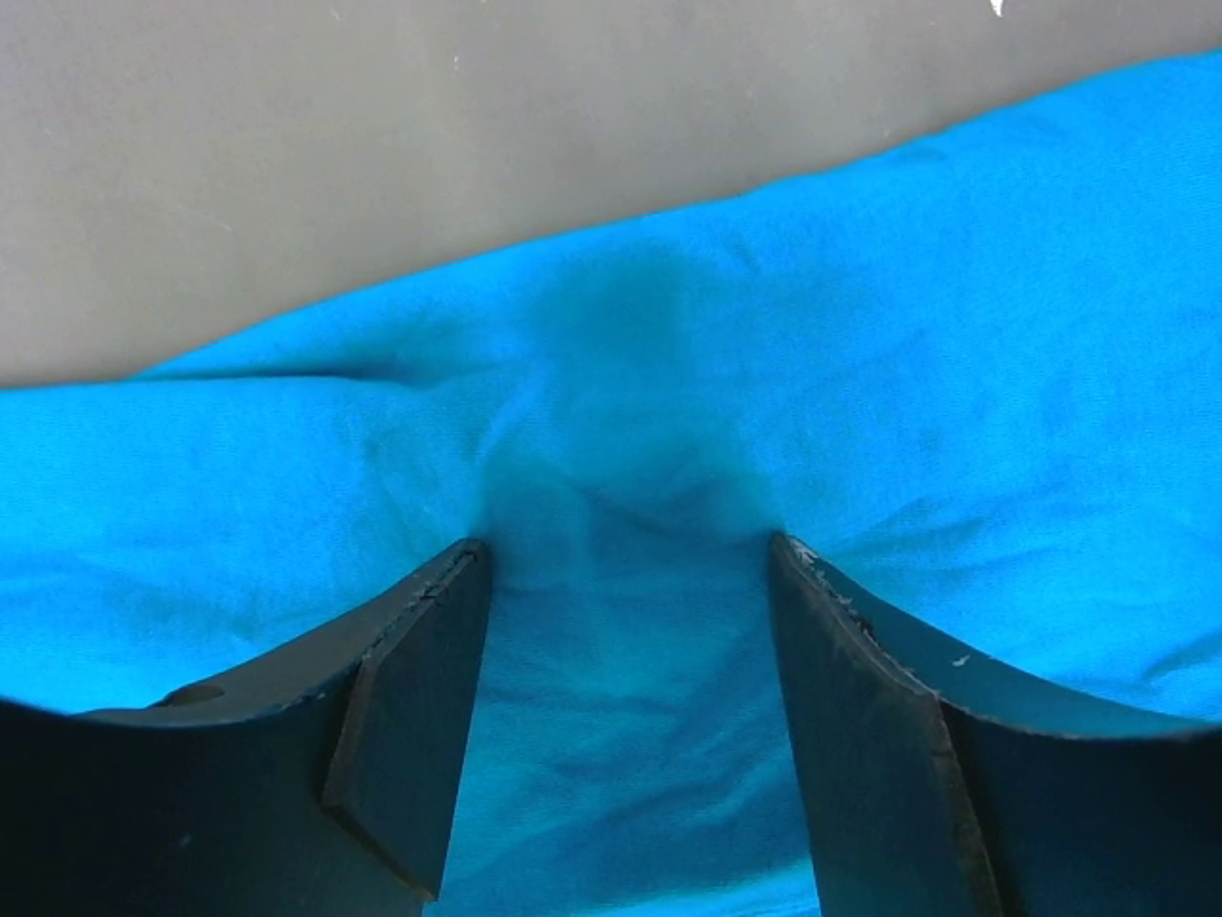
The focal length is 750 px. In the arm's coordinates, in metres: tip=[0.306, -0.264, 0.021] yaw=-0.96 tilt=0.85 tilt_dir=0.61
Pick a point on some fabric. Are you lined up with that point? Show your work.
Fabric: at (930, 358)
Going straight down, the gripper lands at: (625, 555)
Gap right in the image ~ 0.056 m
Gap up in the image ~ 0.038 m
Image right, in the arm's axes = (cos(yaw), sin(yaw)) = (cos(-0.96), sin(-0.96)) = (0.574, -0.819)
Image up, in the arm's axes = (-sin(yaw), cos(yaw)) = (0.819, 0.574)
Move = gap right * image right + gap up * image up = 0.056 * (0.574, -0.819) + 0.038 * (0.819, 0.574) = (0.063, -0.024) m
New position = tip + move = (0.306, -0.264) + (0.063, -0.024) = (0.369, -0.288) m
Distance to move = sqrt(0.063**2 + (-0.024)**2) = 0.067 m
Lined up (within 0.02 m)? 0.067 >= 0.02, so no
